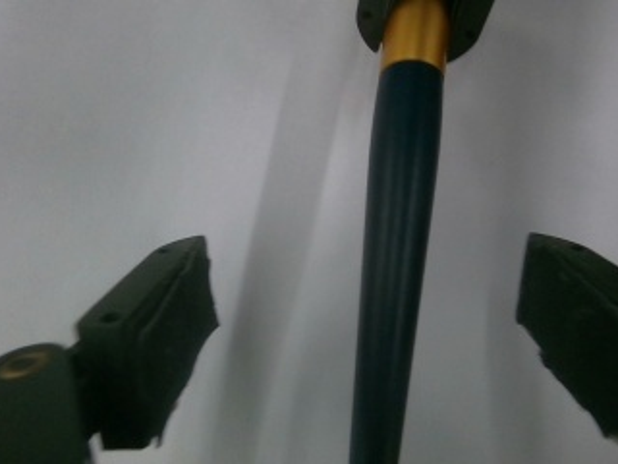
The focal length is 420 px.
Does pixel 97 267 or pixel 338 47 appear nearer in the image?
pixel 97 267

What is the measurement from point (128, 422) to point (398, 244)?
0.06 m

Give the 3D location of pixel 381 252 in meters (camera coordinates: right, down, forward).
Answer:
(0.014, 0.004, 0.082)

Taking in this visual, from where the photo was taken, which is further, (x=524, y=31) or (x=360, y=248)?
(x=524, y=31)

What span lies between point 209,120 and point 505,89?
0.367 ft

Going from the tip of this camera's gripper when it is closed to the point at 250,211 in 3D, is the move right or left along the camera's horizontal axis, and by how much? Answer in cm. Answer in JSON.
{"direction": "left", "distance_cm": 3.4}

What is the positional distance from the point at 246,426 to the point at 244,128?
3.82 inches

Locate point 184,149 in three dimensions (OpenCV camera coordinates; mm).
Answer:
(-42, -28, 145)

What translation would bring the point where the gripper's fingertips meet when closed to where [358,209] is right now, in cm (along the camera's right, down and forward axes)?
(0.3, -1.5, 3.1)

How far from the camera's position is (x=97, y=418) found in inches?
2.59

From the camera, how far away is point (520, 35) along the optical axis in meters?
0.17

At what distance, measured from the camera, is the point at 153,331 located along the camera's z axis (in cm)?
6.8

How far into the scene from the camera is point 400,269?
8.0 centimetres

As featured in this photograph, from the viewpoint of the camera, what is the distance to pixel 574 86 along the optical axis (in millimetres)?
161

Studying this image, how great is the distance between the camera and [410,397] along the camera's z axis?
131 mm

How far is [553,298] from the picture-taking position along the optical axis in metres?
0.08

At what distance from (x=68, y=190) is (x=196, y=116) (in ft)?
0.16

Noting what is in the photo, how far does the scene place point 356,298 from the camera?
13.7 cm

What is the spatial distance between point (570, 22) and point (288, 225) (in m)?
0.14

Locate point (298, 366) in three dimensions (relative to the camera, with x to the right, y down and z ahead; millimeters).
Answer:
(-3, 42, 131)

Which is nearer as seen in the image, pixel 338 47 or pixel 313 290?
pixel 313 290

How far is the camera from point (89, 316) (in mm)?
66

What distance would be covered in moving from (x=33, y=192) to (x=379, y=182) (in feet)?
0.37

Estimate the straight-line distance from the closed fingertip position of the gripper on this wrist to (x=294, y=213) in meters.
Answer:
0.04

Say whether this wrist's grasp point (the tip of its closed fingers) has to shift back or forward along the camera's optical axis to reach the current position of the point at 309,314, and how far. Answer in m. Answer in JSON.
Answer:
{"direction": "forward", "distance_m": 0.022}
